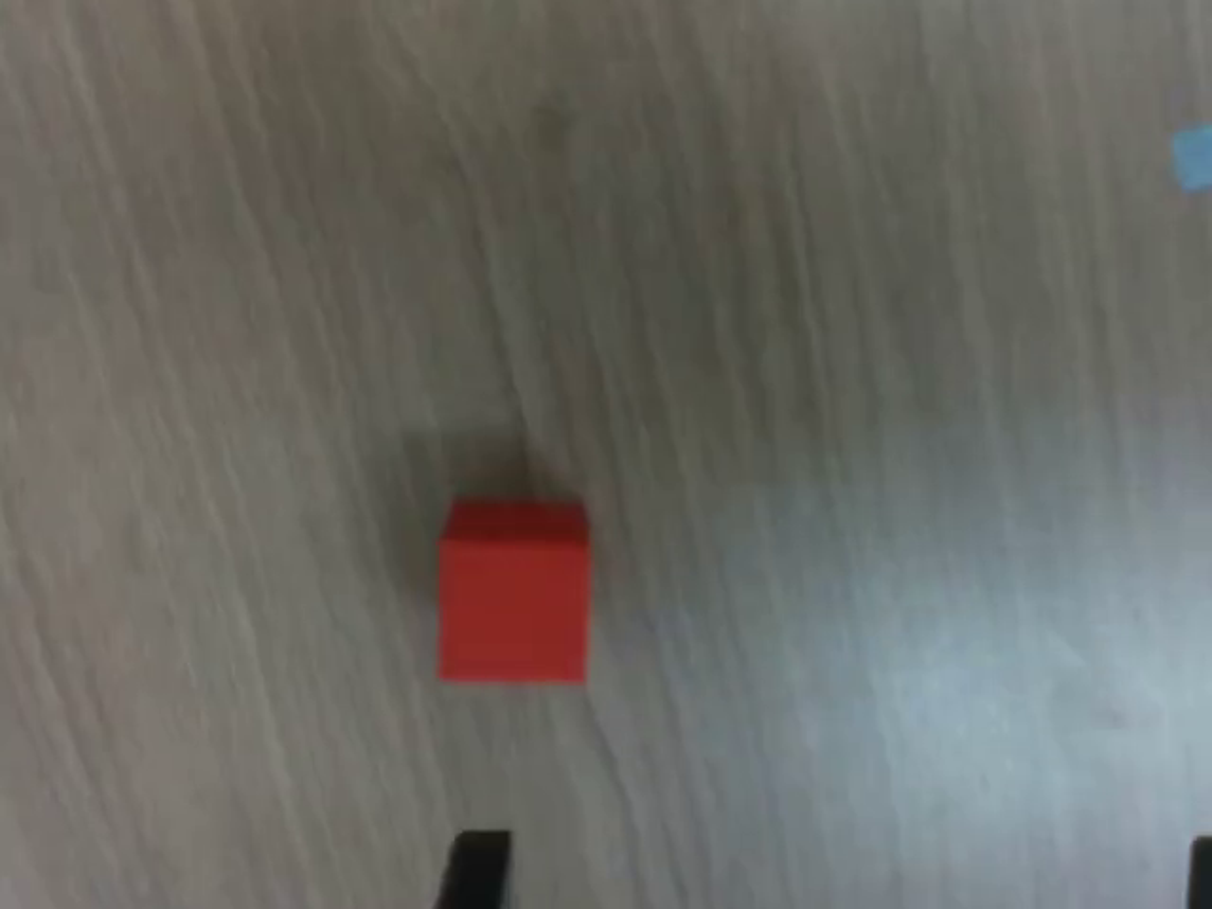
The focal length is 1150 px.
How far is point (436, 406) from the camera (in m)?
0.213
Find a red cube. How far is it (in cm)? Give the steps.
Location: (516, 557)
Edge pixels: (515, 502), (515, 680)
Span in pixels = 680 - 502 = 178 px
Physical span ≈ 3.3 cm
Depth = focal length * physical span / span in pixels = 1150 * 3.3 / 178 = 21.3 cm
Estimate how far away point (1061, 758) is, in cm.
23.4
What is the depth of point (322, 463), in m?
0.215
